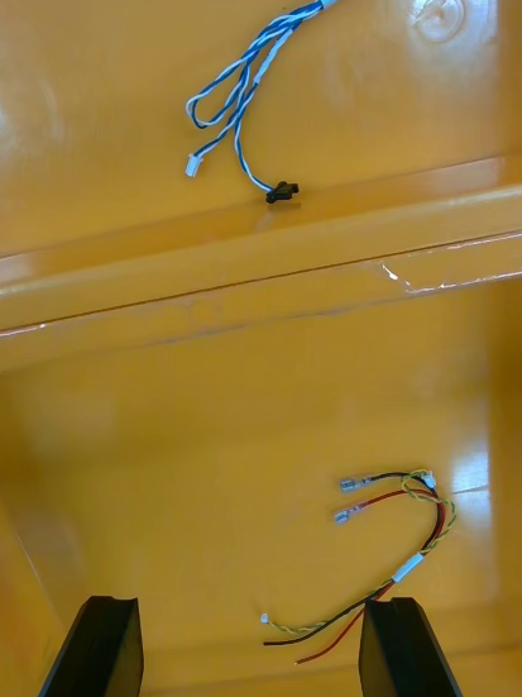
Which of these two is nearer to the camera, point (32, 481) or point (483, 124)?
point (483, 124)

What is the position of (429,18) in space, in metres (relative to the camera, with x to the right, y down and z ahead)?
(0.067, -0.131, 0.202)

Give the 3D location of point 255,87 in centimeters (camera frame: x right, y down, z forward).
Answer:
(-0.2, -10.6, 20.7)

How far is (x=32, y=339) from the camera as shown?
0.587 ft

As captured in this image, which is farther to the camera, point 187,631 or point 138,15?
point 187,631

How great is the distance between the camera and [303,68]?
0.207 meters

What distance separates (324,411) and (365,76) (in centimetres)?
15.4

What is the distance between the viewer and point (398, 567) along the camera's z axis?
29.9 centimetres

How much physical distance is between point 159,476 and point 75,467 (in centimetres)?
4.7

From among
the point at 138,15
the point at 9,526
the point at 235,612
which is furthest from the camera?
the point at 235,612

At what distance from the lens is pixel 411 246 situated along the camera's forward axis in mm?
169

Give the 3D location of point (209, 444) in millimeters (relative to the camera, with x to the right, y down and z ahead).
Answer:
(-28, 52, 267)

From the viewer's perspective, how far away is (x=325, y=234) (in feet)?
0.547

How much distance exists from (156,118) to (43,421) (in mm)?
161

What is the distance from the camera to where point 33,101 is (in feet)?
0.686

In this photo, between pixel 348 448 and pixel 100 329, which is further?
pixel 348 448

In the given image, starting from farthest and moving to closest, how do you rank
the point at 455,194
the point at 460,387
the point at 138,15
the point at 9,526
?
the point at 9,526 → the point at 460,387 → the point at 138,15 → the point at 455,194

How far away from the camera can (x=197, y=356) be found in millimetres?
249

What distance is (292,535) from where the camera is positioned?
289mm

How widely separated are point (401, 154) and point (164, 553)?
0.249 m

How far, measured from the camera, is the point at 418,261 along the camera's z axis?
17.1 cm

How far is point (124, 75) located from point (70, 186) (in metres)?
0.051

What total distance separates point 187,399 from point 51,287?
0.104 m
